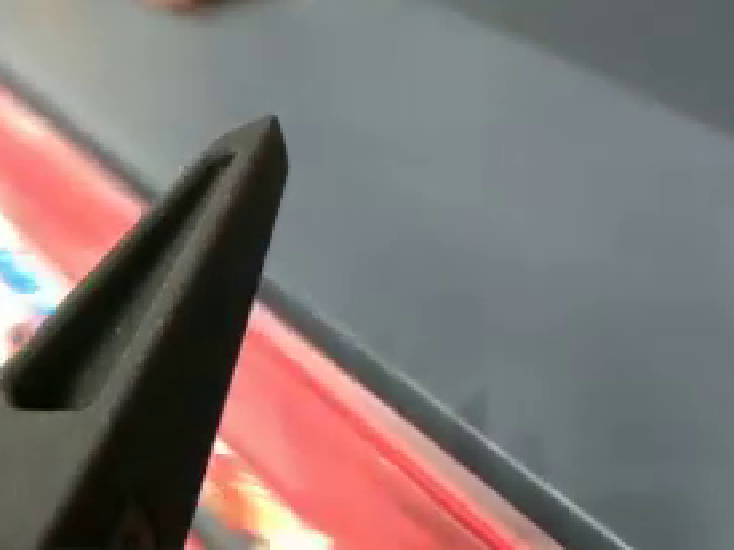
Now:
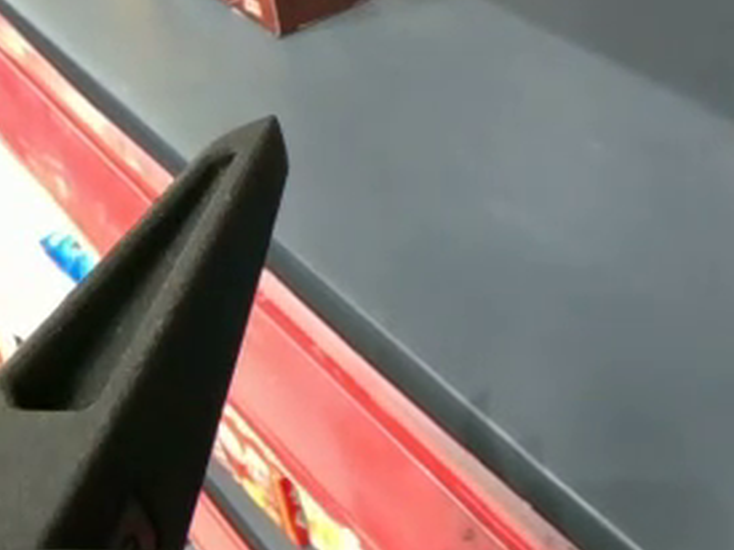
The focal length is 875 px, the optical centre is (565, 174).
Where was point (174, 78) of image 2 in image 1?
[84, 67]
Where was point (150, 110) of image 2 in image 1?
[60, 98]
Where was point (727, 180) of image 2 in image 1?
[615, 141]
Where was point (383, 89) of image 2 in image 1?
[289, 70]
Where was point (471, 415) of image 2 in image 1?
[360, 361]
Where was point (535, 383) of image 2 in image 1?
[423, 330]
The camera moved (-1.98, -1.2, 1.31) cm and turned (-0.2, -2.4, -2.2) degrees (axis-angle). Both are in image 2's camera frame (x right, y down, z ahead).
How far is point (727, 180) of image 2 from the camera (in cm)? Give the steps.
Same point in image 1: (615, 141)
Lens distortion: small
With the camera's turn undone = (615, 141) rotated by (0.2, 2.4, 2.2) degrees = (653, 140)
Disparity in x = 653 − 727 = -74 px
Pixels from centre = 653 − 565 = 88 px
Depth = (focal length × move right − pixels from centre × move ahead) / disparity = (875 × (-1.98) − 88 × 1.31) / (-74) = (-1732.5 − 115.28) / (-74) = -1847.78 / (-74) = 25.0 cm
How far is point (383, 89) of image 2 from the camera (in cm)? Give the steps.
Same point in image 1: (289, 70)
Lens distortion: small
With the camera's turn undone = (289, 70) rotated by (0.2, 2.4, 2.2) degrees = (333, 58)
Disparity in x = 333 − 383 = -50 px
Pixels from centre = 333 − 565 = -232 px
Depth = (focal length × move right − pixels from centre × move ahead) / disparity = (875 × (-1.98) − (-232) × 1.31) / (-50) = (-1732.5 − (-303.92)) / (-50) = -1428.58 / (-50) = 28.6 cm
